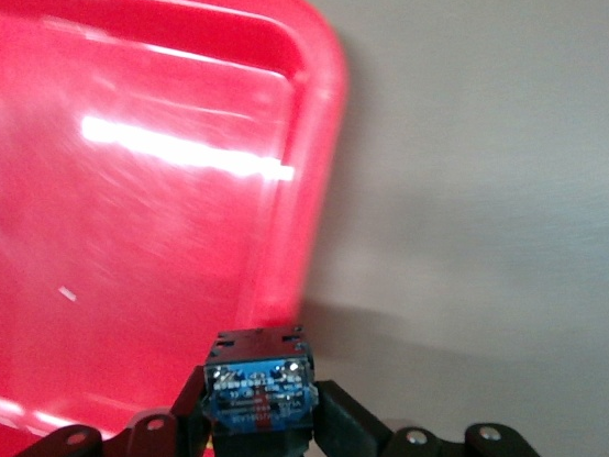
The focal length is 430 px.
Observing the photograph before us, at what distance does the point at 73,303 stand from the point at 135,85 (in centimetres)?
11.6

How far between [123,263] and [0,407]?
0.380 ft

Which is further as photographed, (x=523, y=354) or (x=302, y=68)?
(x=523, y=354)

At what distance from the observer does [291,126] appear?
0.642ft

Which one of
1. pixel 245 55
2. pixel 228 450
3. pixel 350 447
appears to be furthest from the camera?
pixel 245 55

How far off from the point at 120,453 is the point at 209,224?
0.381ft

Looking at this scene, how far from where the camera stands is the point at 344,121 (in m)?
0.195

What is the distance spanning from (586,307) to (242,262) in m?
0.158

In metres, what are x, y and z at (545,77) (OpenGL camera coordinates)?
(0.102, 0.064, -0.184)

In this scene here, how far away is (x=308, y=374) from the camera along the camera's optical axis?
0.428 feet

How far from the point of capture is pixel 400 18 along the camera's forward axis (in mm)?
188

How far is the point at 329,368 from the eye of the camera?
0.679 ft

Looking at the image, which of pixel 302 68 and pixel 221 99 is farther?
pixel 221 99

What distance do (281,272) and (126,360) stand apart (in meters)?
0.108

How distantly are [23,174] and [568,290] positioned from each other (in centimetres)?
26.9

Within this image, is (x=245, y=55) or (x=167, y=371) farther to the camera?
(x=167, y=371)

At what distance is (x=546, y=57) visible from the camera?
7.19 inches

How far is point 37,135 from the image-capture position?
0.212 m

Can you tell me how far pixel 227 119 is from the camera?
7.88 inches

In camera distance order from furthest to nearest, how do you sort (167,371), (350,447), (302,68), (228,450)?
(167,371) > (302,68) > (228,450) > (350,447)

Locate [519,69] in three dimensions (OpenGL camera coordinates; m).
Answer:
(0.091, 0.067, -0.184)

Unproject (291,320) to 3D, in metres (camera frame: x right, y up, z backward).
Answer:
(-0.005, -0.039, -0.178)

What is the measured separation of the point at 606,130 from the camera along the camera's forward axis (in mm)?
183
